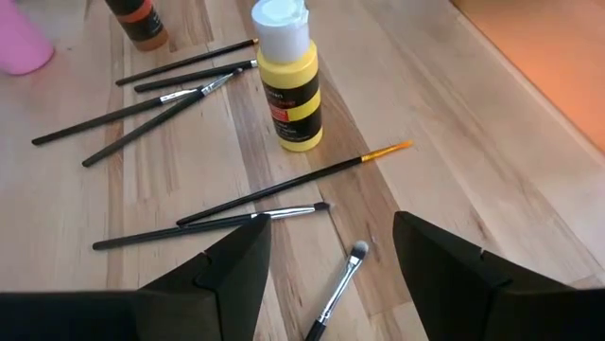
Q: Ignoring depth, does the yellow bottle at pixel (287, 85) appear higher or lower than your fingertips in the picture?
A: higher
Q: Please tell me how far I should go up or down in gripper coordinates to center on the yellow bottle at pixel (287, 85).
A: 4.0 cm up
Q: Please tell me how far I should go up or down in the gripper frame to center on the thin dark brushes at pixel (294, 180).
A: 2.4 cm down
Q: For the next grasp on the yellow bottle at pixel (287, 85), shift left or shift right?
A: left
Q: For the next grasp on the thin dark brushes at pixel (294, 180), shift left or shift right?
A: left
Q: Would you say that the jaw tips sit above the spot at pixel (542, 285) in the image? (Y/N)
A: Y
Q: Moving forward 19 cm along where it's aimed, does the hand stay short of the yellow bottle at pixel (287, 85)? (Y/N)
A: N
